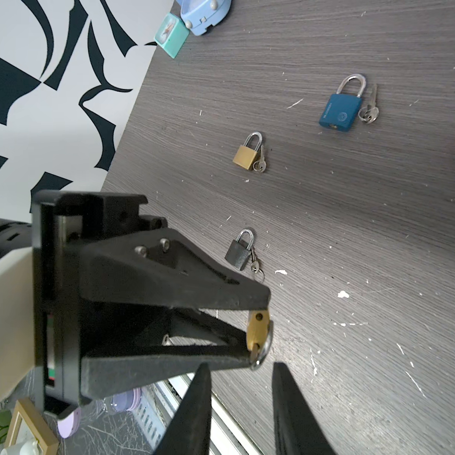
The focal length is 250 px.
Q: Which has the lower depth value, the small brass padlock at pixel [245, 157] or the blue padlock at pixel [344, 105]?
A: The blue padlock is the nearer one.
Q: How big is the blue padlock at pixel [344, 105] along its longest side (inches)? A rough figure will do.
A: 3 in or so.
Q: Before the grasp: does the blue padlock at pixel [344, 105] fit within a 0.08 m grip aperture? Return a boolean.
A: true
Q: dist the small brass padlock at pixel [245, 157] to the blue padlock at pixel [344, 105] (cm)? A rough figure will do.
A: My estimate is 14 cm.
